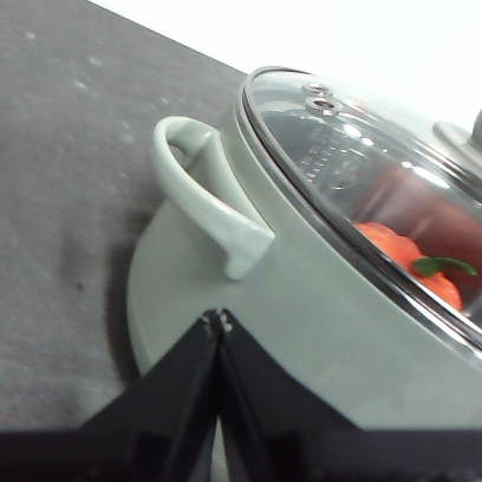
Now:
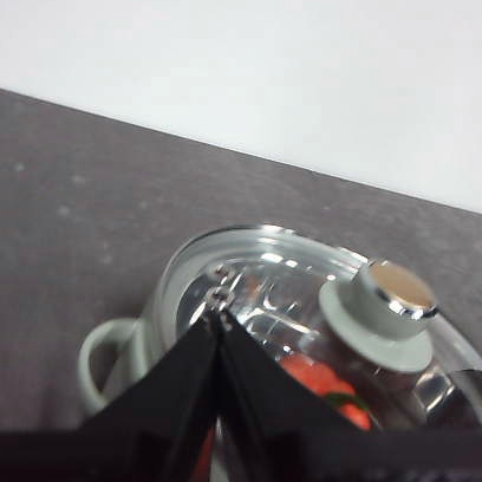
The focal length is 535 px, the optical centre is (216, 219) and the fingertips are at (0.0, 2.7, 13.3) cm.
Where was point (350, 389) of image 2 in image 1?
[440, 254]
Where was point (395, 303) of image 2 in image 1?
out of view
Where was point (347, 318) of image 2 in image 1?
[476, 148]
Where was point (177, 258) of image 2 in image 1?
[254, 81]
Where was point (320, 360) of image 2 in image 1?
[402, 233]
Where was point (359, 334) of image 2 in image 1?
out of view
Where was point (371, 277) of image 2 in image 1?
out of view
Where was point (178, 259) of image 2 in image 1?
[256, 82]
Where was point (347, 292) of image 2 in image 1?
[480, 115]
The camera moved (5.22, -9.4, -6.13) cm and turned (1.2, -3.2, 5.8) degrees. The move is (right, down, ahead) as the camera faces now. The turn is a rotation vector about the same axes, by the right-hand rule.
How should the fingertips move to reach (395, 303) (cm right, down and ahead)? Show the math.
Match in image 1: out of view, so can't triangulate
Depth ~ 27.7 cm
Right of the camera = (x - centre x) * depth / focal length = (395 - 216) * 27.7 / 535 = 9.3 cm
Down from the camera = (y - centre y) * depth / focal length = (303 - 219) * 27.7 / 535 = 4.3 cm
From the fingertips = (right, down, depth) - fingertips = (9.3, 4.3, 27.7) - (0.0, 2.7, 13.3) = (9.3, 1.6, 14.4) cm
Between the fingers? no
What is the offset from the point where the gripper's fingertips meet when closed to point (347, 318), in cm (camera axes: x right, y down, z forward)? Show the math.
Match in image 1: (476, 148)
Lens distortion: small
With the camera's turn undone = (476, 148) rotated by (-1.2, 3.2, -5.8) degrees = (505, 129)
Parallax in y = 129 - 318 = -189 px
Pixels from centre = 129 - 219 = -90 px
Depth = (focal length * move down - pixels from centre * move ahead) / parallax = (535 * (-9.4) - (-90) * (-6.13)) / (-189) = (-5029 - 551.7) / (-189) = -5580.7 / (-189) = 29.5 cm
Right of the camera = (x - centre x) * depth / focal length = (347 - 216) * 29.5 / 535 = 7.2 cm
Down from the camera = (y - centre y) * depth / focal length = (318 - 219) * 29.5 / 535 = 5.5 cm
From the fingertips = (right, down, depth) - fingertips = (7.2, 5.5, 29.5) - (0.0, 2.7, 13.3) = (7.2, 2.8, 16.2) cm
Between the fingers? no
